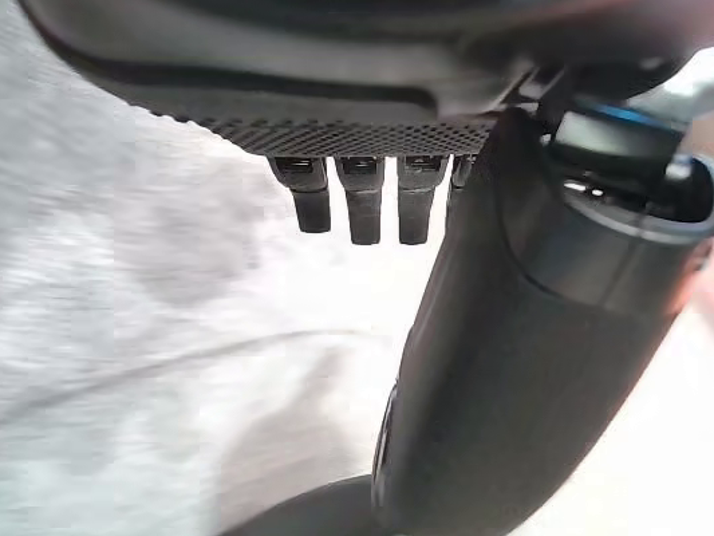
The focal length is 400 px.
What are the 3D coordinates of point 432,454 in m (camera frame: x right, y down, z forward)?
(0.014, 0.034, 0.073)

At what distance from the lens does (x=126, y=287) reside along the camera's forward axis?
469mm

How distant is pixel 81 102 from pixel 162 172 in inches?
4.45

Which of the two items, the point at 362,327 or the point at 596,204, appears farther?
the point at 362,327

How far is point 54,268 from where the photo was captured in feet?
1.443

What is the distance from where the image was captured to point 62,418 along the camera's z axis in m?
0.406

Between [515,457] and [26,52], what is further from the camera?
[26,52]

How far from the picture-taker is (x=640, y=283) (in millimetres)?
47

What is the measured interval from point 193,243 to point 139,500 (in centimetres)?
27.7

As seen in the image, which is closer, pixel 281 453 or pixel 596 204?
pixel 596 204

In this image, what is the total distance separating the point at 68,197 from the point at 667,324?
55.1 centimetres

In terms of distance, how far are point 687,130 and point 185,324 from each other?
504 millimetres

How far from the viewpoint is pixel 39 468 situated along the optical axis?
1.267 ft

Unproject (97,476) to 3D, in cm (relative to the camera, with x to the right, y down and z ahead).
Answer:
(-24.3, 19.6, 40.7)

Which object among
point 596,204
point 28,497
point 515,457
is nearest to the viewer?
point 596,204

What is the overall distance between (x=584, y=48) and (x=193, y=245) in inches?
20.66

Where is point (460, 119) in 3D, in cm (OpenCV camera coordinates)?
(1.7, -2.5, 6.7)

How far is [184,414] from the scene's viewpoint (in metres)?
0.459

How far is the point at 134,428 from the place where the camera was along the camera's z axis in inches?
17.13

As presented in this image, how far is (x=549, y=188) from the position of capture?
0.151 ft

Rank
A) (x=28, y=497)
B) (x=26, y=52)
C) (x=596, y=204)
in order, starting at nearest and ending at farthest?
(x=596, y=204), (x=28, y=497), (x=26, y=52)

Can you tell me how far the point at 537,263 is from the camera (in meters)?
0.048

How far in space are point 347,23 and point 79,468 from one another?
1.595 feet
